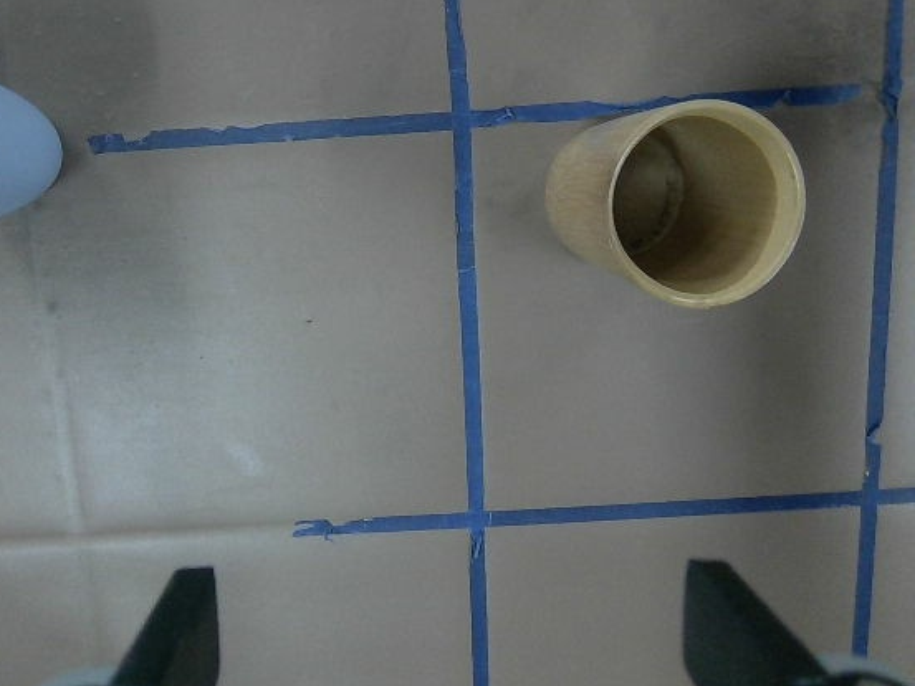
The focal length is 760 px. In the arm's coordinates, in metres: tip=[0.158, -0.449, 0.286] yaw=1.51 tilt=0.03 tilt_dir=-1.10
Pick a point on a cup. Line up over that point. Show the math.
Cup: pixel (680, 197)
Going straight down, the gripper lands at: (425, 348)
Offset right in the image ≈ 0.140 m
Offset up in the image ≈ 0.086 m
Image right, in the arm's axes = (cos(yaw), sin(yaw)) = (cos(1.51), sin(1.51)) = (0.061, 0.998)
Image up, in the arm's axes = (-sin(yaw), cos(yaw)) = (-0.998, 0.061)
Move = offset right × image right + offset up × image up = 0.140 × (0.061, 0.998) + 0.086 × (-0.998, 0.061) = (-0.077, 0.145) m
Goal = tip + move = (0.158, -0.449) + (-0.077, 0.145) = (0.081, -0.304) m
Length of the move = √((-0.077)² + 0.145²) = 0.164 m
Lined up before moving (within 0.02 m)? 0.164 ≥ 0.02, so no
